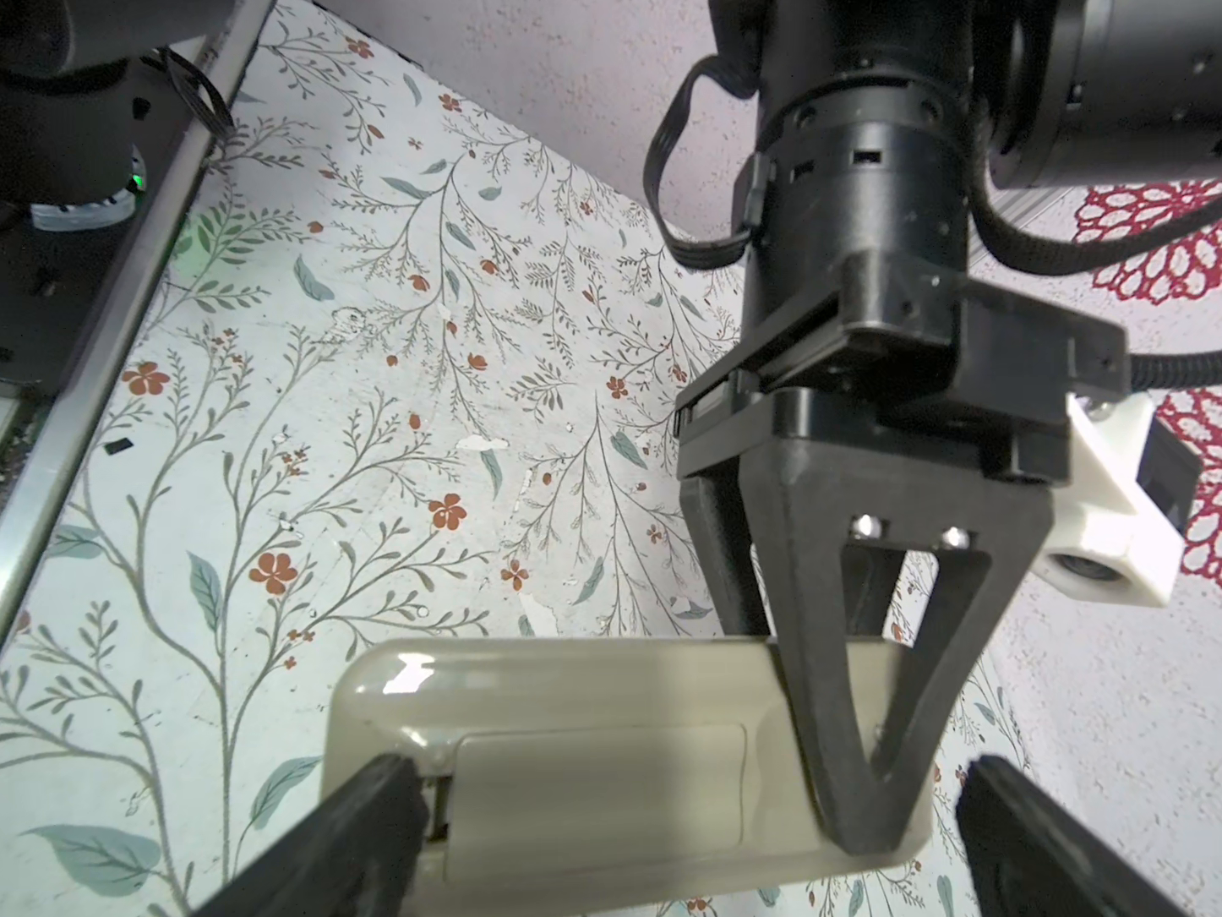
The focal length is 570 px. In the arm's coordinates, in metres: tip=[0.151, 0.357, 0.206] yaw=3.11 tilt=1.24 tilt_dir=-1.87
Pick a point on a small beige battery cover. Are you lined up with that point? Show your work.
Small beige battery cover: pixel (695, 789)
Going straight down, the gripper lands at: (378, 887)
Error right in the image ≈ 0.015 m
Error up in the image ≈ 0.004 m
Image right, in the arm's axes = (cos(yaw), sin(yaw)) = (cos(3.11), sin(3.11)) = (-1.000, 0.032)
Image up, in the arm's axes = (-sin(yaw), cos(yaw)) = (-0.032, -1.000)
Move = error right × image right + error up × image up = 0.015 × (-1.000, 0.032) + 0.004 × (-0.032, -1.000) = (-0.015, -0.004) m
Goal = tip + move = (0.151, 0.357) + (-0.015, -0.004) = (0.136, 0.353) m
Length of the move = √((-0.015)² + (-0.004)²) = 0.016 m
Lined up (within 0.02 m)? 0.016 < 0.02, so yes
